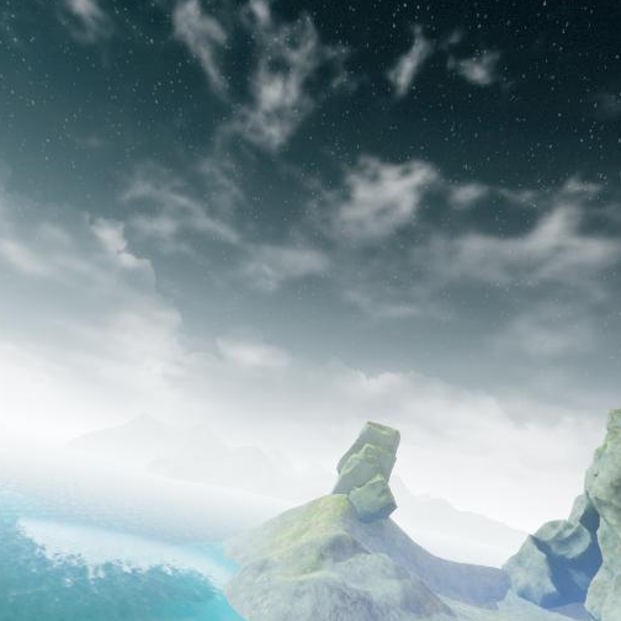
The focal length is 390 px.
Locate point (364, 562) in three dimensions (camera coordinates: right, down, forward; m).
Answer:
(5.82, 28.82, 43.67)

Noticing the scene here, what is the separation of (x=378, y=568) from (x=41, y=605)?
42.4 m

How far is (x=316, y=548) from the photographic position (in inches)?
1760

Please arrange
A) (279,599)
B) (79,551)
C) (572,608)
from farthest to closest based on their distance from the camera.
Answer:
(79,551), (572,608), (279,599)

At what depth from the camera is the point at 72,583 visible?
53801mm

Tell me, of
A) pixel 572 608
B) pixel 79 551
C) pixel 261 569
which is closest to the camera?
pixel 261 569

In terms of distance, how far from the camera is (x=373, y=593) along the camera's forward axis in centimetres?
3899

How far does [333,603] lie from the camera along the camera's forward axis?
35.7 m

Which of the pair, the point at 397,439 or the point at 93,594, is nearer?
the point at 93,594

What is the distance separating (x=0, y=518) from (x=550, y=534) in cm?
9233

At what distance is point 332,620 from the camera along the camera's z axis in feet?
112

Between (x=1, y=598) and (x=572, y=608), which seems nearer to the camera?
(x=1, y=598)

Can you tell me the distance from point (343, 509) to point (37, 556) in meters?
50.6

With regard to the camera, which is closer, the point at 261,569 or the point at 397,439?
the point at 261,569

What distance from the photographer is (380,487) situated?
6361cm

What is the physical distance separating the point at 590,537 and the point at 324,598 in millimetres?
37577

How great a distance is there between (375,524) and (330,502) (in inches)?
294

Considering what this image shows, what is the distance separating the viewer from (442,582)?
55.5 metres

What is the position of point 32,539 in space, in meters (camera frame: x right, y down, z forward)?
(-49.76, 41.15, 64.48)

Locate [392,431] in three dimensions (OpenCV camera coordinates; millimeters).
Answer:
(14567, 22832, 72531)

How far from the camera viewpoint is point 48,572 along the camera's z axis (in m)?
54.0

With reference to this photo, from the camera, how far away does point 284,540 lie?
57329mm

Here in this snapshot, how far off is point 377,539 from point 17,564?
5683cm
